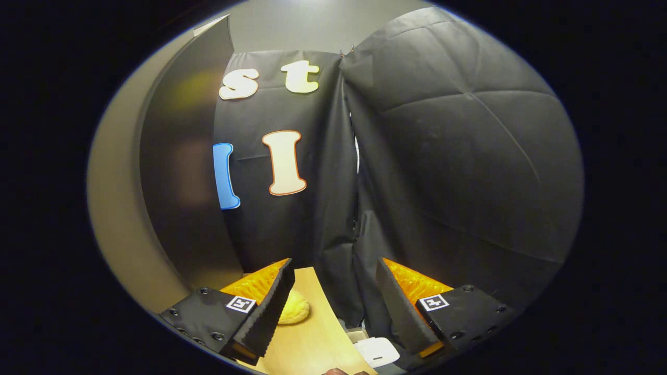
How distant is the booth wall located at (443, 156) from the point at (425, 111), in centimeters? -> 15.0 centimeters
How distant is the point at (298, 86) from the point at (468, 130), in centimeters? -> 75.3 centimeters
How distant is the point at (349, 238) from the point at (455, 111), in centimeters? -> 76.2 centimeters
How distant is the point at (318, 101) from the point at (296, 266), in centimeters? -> 96.9 centimeters
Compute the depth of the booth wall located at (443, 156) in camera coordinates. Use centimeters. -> 34.8 centimeters
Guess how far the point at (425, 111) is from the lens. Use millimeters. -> 354 millimeters
